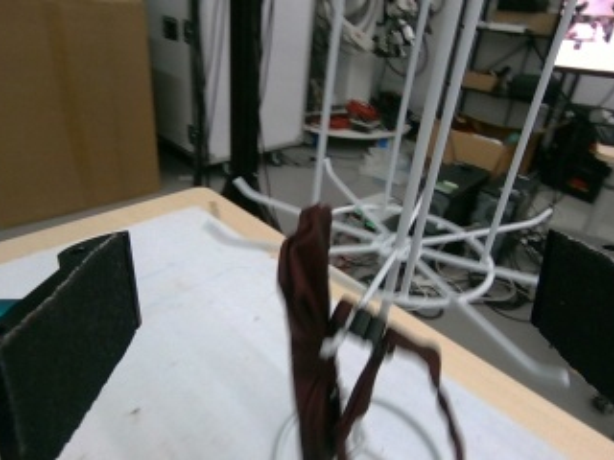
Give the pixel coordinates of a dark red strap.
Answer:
(311, 324)

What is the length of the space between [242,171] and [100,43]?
33.87 inches

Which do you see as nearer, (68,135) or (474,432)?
(474,432)

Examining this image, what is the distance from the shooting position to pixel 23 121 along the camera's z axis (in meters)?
1.604

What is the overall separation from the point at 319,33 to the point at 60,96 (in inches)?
68.54

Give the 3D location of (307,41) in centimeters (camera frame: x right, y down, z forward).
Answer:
(0.4, -112.9, 248.5)

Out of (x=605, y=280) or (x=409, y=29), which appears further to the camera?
(x=409, y=29)

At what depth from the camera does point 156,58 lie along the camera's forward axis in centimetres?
225.3

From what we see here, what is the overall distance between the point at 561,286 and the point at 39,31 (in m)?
1.953

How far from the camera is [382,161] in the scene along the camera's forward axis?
9.245 ft

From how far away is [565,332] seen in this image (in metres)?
0.087

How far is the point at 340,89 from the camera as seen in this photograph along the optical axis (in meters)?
3.182

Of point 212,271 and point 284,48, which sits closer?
point 212,271

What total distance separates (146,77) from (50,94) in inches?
16.59

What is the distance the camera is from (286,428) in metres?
0.348

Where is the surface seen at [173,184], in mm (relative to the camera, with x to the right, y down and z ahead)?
(-724, -245, 2233)

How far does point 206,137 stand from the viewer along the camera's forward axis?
1.439 metres

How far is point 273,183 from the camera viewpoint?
2.463 metres
